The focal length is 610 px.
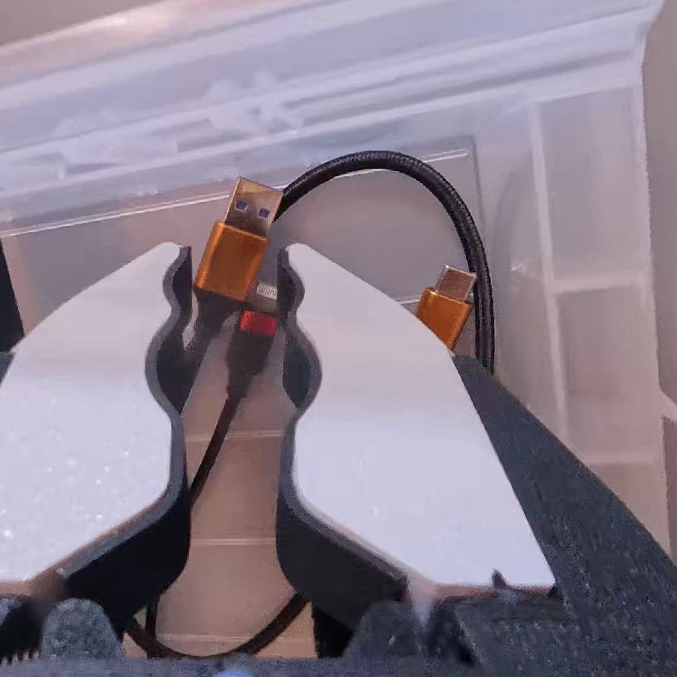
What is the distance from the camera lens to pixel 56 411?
79 millimetres

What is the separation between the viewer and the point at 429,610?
0.222 feet

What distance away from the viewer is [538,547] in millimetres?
74

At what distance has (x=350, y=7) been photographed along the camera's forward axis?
2.10 inches

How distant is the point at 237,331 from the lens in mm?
164

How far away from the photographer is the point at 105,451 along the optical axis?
7.5 centimetres

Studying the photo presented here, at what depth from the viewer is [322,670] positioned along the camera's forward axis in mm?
55

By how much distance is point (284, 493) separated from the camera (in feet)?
0.244

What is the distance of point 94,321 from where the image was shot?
0.096 metres
